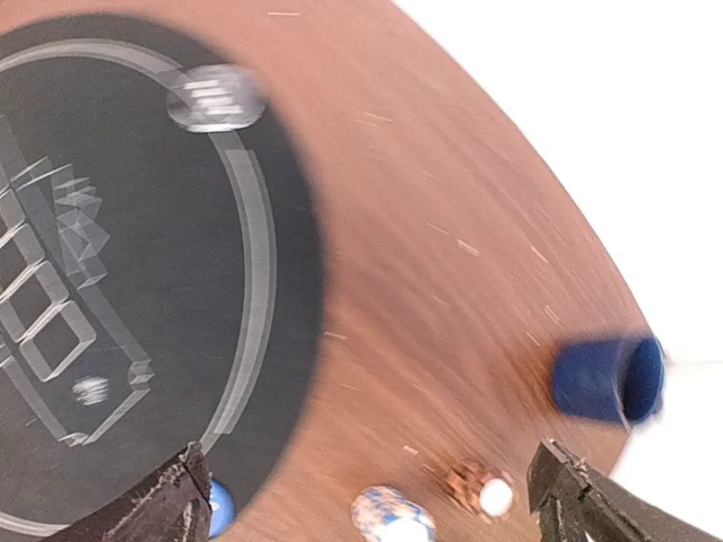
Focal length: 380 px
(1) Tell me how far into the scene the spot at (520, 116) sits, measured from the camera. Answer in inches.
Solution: ~14.7 inches
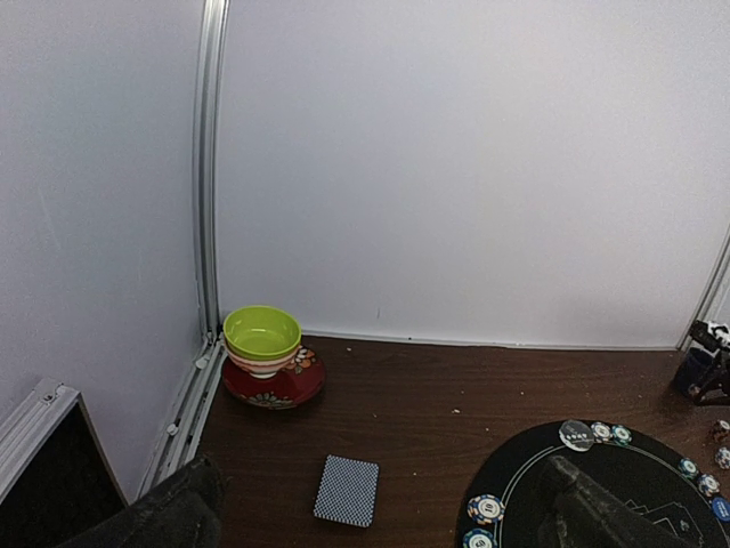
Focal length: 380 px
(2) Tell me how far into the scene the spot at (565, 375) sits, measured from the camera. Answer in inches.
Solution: ~26.1 inches
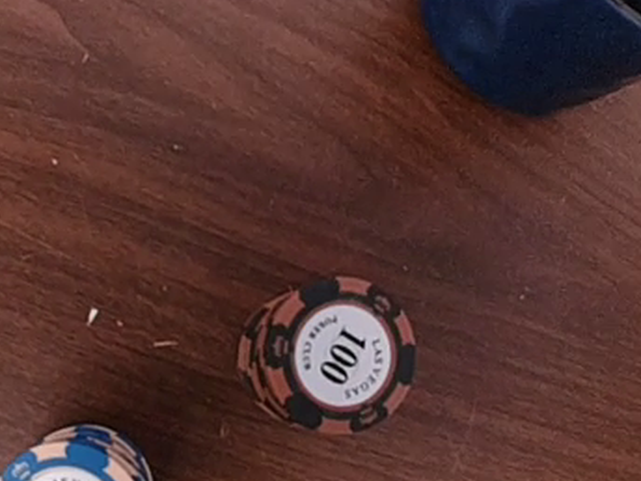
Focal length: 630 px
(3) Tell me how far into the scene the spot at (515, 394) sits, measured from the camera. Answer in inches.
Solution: ~8.5 inches
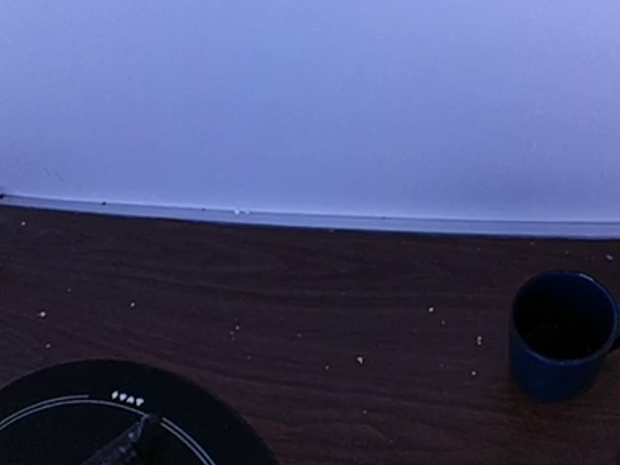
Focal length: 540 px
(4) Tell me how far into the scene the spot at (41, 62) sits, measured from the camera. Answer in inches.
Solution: ~23.4 inches
